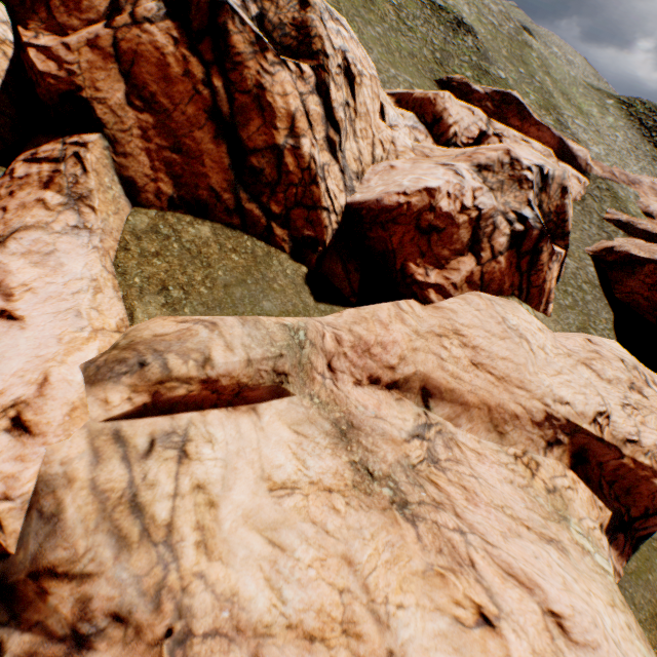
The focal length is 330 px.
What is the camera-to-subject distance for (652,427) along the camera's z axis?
45.9 feet

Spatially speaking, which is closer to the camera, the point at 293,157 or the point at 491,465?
the point at 491,465

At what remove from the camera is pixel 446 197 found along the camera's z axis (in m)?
15.4

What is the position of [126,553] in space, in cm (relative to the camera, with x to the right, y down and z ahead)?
(-419, 468, 682)

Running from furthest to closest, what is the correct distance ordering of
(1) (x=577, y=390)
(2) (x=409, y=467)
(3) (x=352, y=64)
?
(3) (x=352, y=64)
(1) (x=577, y=390)
(2) (x=409, y=467)

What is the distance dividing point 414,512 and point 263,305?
9080 mm

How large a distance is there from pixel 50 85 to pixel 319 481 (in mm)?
16916

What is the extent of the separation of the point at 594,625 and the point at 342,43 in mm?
22960

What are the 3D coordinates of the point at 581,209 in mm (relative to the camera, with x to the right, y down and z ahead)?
(23627, -11071, 30672)

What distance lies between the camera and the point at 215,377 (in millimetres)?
9648

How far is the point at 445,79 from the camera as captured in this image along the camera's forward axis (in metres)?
32.6

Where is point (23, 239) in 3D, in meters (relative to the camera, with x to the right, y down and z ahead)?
(-9.75, -2.84, 10.49)

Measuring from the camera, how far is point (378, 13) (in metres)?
33.8

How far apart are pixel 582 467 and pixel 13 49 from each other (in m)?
27.6

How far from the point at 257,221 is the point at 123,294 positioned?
249 inches

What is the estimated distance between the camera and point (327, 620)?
22.9ft

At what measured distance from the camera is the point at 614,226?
100 ft

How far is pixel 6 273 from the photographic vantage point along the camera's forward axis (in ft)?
32.5

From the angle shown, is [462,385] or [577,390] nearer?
[462,385]

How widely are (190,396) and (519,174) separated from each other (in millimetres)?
19448

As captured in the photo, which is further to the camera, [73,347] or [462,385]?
[462,385]

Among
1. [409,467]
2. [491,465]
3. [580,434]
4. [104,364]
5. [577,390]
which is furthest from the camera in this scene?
[577,390]

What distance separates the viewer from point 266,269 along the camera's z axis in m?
14.6
